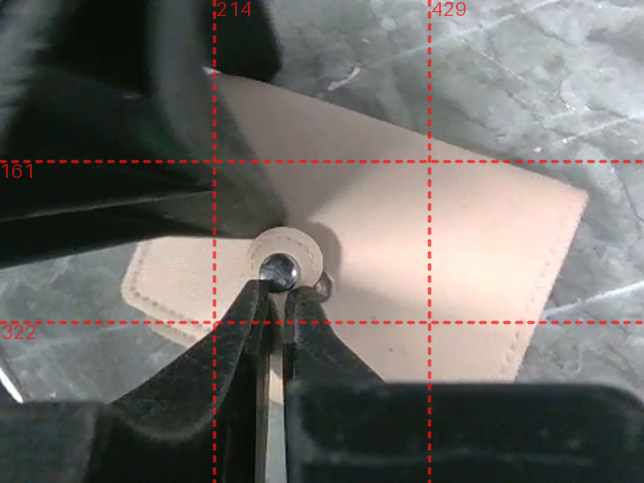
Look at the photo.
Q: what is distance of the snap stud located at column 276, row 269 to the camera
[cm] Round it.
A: ~15 cm
